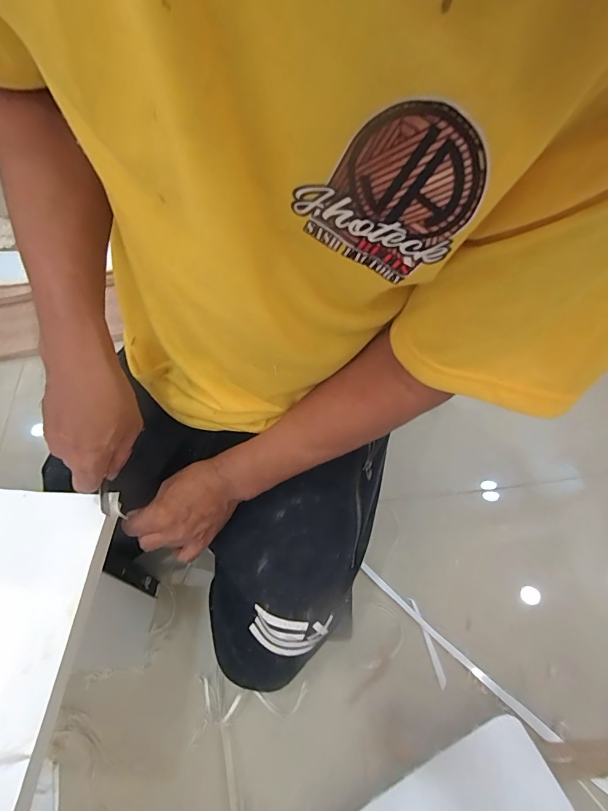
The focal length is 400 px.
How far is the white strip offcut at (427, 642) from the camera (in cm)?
57.4
